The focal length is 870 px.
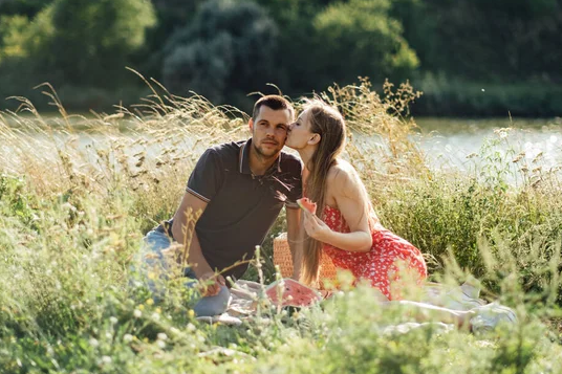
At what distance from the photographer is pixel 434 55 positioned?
4485 cm

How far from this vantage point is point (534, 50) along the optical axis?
48029 millimetres

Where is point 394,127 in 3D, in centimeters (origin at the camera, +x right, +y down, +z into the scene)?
(97, -51, 734)

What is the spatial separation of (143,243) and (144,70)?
3936 cm

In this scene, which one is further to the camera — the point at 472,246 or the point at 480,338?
the point at 472,246

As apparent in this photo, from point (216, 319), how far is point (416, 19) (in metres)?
40.5

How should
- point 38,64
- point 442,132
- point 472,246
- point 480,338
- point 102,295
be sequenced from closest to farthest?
point 102,295 → point 480,338 → point 472,246 → point 442,132 → point 38,64

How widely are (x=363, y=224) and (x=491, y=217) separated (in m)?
1.47

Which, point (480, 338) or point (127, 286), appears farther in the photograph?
point (480, 338)

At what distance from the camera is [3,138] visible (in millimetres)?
7955

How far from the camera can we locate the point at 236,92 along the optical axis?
3512cm

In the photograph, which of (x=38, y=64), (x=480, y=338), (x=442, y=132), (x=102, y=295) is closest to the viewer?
(x=102, y=295)

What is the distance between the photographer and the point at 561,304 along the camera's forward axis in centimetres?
568

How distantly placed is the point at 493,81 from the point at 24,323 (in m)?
43.3

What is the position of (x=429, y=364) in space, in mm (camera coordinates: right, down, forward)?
(527, 629, 3074)

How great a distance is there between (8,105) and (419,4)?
21.0 meters

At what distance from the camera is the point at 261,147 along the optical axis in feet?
16.0

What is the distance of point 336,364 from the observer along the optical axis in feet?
9.79

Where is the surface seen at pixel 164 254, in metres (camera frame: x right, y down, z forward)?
(-0.49, 0.28, 3.61)

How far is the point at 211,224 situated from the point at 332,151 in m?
0.83

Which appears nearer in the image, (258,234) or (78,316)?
(78,316)

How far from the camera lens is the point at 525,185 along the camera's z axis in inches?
251

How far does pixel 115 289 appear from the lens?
365cm
